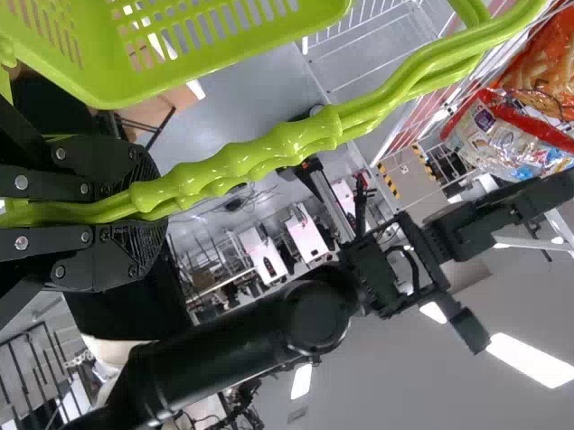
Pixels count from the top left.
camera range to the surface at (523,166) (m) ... 0.54
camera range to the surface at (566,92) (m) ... 0.41
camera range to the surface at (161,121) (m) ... 1.66
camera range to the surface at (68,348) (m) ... 5.83
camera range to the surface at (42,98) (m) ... 1.14
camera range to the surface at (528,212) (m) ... 0.34
